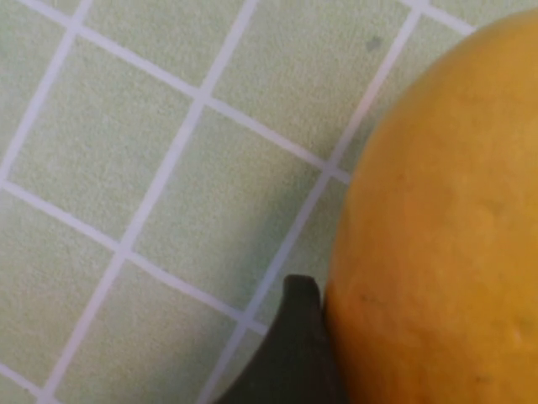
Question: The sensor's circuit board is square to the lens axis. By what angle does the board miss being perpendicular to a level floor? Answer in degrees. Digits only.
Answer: 84

